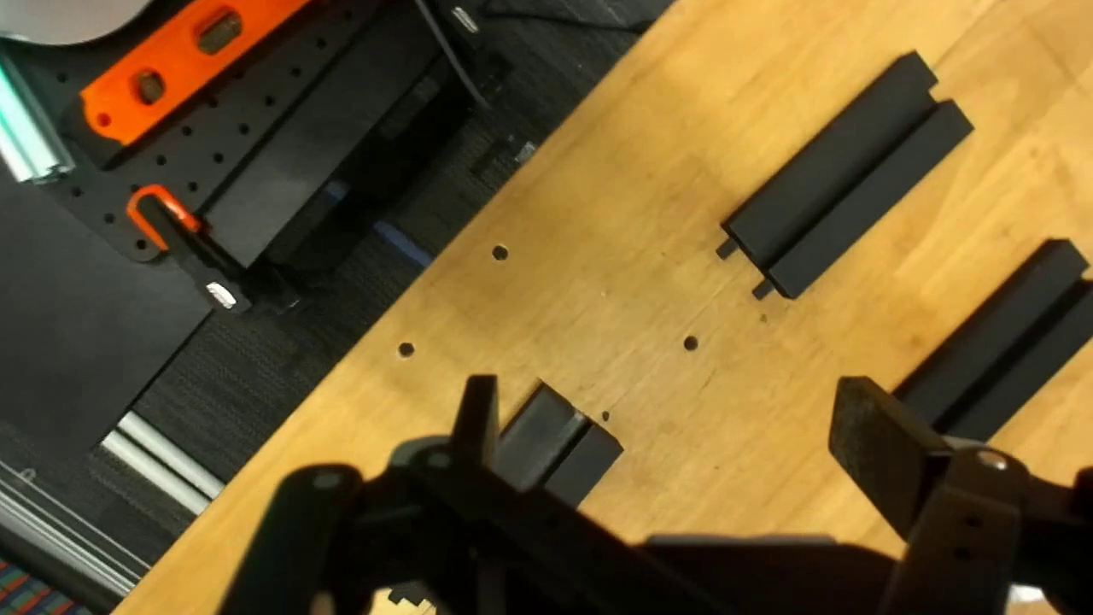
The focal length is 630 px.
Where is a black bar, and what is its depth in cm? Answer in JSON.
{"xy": [943, 131], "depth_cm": 37.5}
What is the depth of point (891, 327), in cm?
40.3
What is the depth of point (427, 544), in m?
0.11
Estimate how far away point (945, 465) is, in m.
0.12
